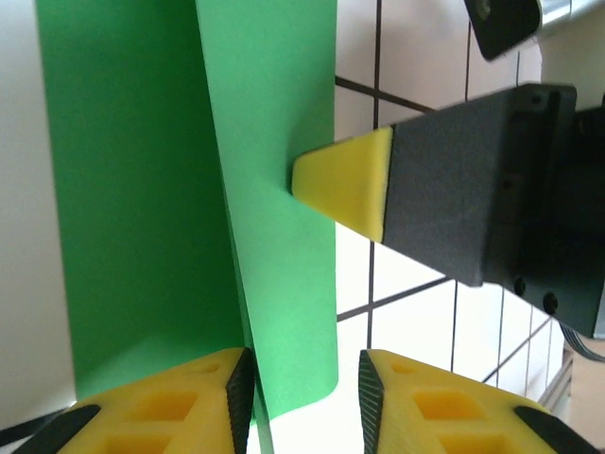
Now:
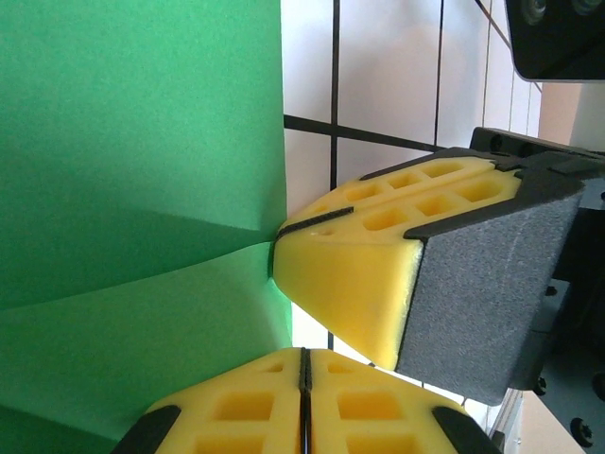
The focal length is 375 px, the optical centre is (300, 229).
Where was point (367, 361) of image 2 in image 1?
[401, 288]
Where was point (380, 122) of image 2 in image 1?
[414, 92]
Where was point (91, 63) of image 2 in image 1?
[228, 29]
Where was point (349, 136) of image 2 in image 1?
[388, 99]
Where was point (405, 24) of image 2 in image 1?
[436, 15]
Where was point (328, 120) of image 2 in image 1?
[372, 85]
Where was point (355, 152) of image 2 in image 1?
[393, 113]
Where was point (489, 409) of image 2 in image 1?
[526, 392]
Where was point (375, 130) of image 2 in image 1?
[410, 99]
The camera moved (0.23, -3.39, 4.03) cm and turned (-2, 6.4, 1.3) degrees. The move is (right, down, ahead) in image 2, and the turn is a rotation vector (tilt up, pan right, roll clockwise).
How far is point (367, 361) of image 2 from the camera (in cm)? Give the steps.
In image 1: (401, 288)
Lens distortion: small
With the camera's turn undone = (401, 288) rotated by (2, -6.4, -1.3) degrees = (358, 272)
Shift in y = 272 - 361 = -89 px
Pixels from centre = 272 - 229 = 43 px
Depth = (focal length × move down - pixels from centre × move ahead) / shift = (375 × (-3.39) - 43 × 4.03) / (-89) = (-1271.25 - 173.29) / (-89) = -1444.54 / (-89) = 16.2 cm
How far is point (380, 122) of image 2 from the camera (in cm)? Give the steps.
In image 1: (414, 92)
Lens distortion: small
With the camera's turn undone = (414, 92) rotated by (2, -6.4, -1.3) degrees = (368, 79)
Shift in y = 79 - 122 = -43 px
Pixels from centre = 79 - 229 = -150 px
Depth = (focal length × move down - pixels from centre × move ahead) / shift = (375 × (-3.39) - (-150) × 4.03) / (-43) = (-1271.25 - (-604.5)) / (-43) = -666.75 / (-43) = 15.5 cm
